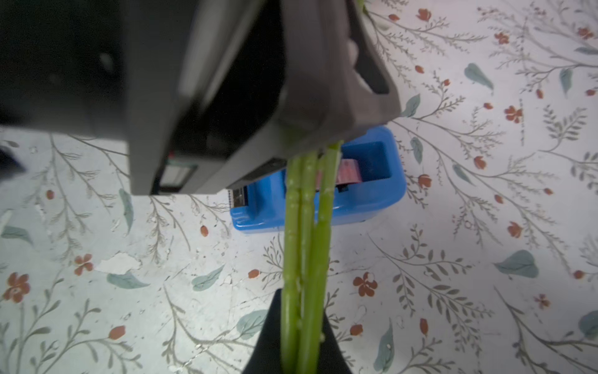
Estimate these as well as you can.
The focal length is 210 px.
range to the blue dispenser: 0.125 meters
